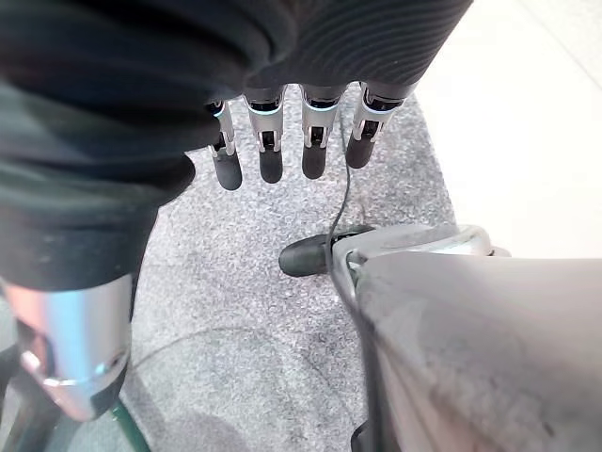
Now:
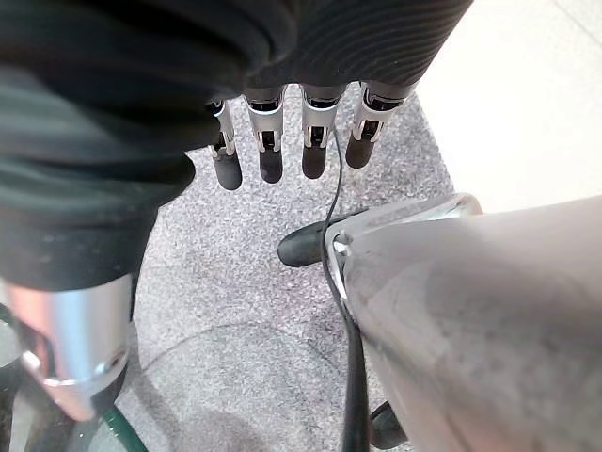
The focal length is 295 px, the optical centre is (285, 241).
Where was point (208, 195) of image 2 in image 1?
[215, 199]
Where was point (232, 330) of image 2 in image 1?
[227, 334]
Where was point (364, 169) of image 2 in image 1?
[369, 187]
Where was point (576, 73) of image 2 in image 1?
[578, 114]
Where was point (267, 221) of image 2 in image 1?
[271, 229]
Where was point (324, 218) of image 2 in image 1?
[326, 232]
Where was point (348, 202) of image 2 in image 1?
[351, 218]
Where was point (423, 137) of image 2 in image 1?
[428, 162]
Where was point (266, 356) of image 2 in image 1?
[258, 362]
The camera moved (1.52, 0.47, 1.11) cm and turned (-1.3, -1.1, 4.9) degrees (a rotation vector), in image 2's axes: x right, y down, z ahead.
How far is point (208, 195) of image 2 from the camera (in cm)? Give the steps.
Same point in image 1: (215, 199)
Lens distortion: small
Without the rotation = (215, 199) rotated by (1.3, 1.1, -4.9) degrees = (217, 198)
Parallax in x = 217 - 208 = 9 px, too small to triangulate
Depth ~ 59.3 cm
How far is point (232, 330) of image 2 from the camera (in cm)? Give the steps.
Same point in image 1: (227, 334)
Lens distortion: small
Without the rotation = (227, 334) rotated by (1.3, 1.1, -4.9) degrees = (241, 331)
Parallax in x = 241 - 232 = 9 px, too small to triangulate
Depth ~ 58.9 cm
